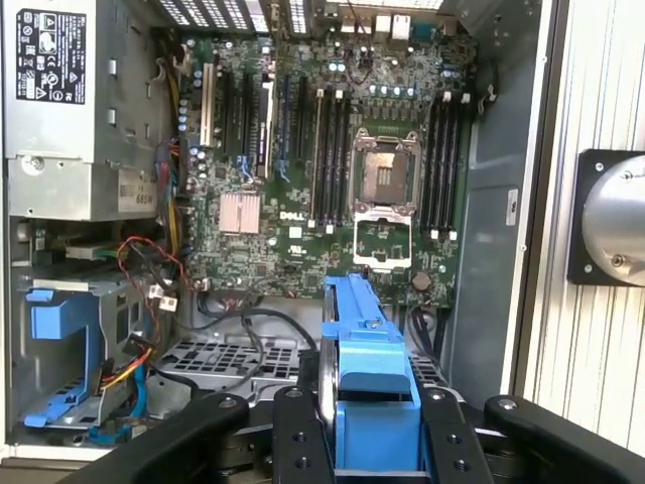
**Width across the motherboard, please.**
around 0.312 m

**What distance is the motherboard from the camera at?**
around 0.442 m

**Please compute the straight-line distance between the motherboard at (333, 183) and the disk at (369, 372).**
around 0.356 m

